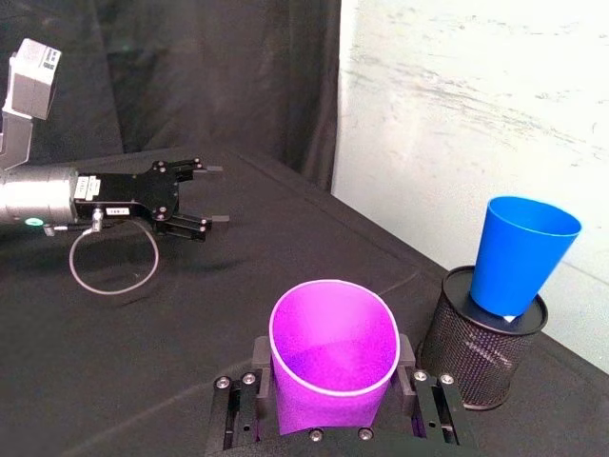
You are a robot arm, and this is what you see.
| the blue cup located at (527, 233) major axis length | 9.3 centimetres. |
